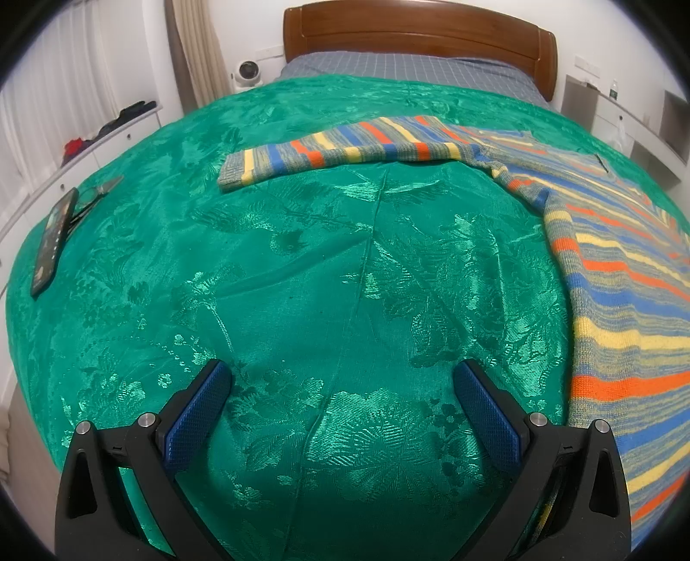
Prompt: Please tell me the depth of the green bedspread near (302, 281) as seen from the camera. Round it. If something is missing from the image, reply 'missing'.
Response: 12 cm

